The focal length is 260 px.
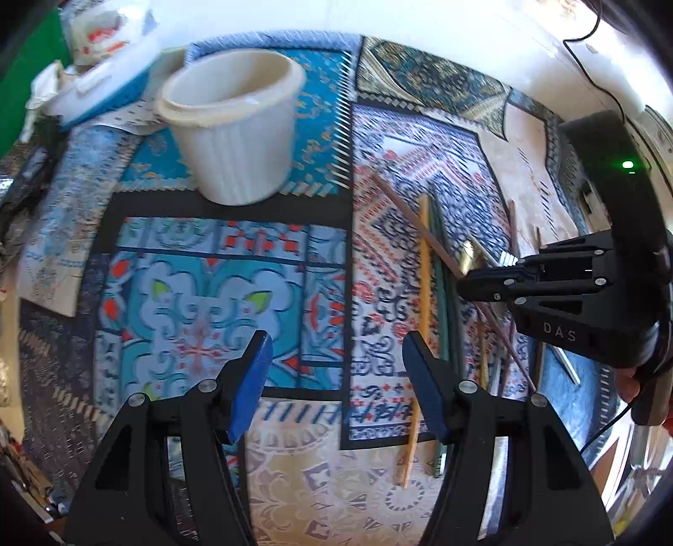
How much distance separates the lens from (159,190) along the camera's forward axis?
18.0 centimetres

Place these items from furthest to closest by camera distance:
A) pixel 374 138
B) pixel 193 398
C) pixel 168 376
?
pixel 374 138, pixel 168 376, pixel 193 398

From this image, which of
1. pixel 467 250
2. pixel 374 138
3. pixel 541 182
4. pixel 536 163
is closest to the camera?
pixel 467 250

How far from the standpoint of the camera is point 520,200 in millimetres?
253

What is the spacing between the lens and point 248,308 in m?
0.16

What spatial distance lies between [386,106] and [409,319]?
0.824ft

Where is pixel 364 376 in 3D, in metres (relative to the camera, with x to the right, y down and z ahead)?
(0.018, 0.070, 0.161)

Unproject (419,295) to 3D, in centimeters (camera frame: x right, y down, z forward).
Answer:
(6.2, 1.9, 18.7)

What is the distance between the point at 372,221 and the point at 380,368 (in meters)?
0.11

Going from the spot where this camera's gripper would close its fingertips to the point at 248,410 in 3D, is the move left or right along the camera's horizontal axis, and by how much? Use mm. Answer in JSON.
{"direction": "left", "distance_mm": 31}

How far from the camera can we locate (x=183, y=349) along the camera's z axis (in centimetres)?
14.5

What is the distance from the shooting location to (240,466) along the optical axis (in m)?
0.12

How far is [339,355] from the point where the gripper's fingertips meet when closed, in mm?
39

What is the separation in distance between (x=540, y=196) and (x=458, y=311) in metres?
0.25

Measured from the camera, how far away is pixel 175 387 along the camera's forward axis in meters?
0.14

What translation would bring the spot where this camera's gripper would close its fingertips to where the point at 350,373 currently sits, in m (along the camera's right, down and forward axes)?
(0.009, 0.033, 0.030)

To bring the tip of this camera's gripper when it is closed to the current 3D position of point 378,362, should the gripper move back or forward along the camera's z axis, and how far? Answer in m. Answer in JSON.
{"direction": "forward", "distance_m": 0.035}

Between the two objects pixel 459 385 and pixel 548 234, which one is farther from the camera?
pixel 548 234

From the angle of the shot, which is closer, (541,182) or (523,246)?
(523,246)

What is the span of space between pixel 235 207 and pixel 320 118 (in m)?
0.14

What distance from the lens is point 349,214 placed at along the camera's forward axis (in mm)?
201

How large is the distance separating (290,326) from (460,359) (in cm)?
12.9

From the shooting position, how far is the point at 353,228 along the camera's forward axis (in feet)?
0.65

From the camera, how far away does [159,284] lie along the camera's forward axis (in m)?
0.16

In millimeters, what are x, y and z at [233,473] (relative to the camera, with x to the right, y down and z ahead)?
(-69, 135, 121)

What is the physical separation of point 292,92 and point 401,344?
0.18 m

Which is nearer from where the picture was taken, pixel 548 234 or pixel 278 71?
pixel 278 71
